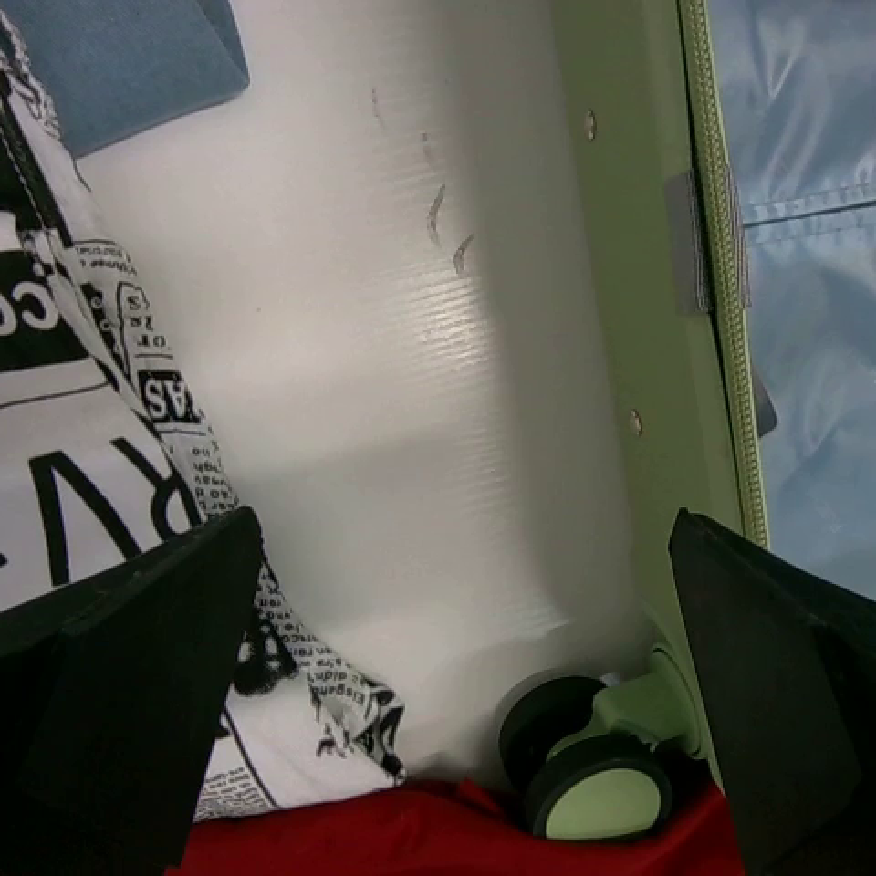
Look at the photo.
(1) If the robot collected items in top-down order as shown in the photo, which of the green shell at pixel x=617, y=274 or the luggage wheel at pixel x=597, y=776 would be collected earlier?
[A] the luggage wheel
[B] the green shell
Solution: B
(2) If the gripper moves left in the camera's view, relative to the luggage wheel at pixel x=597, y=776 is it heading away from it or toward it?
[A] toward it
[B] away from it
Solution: B
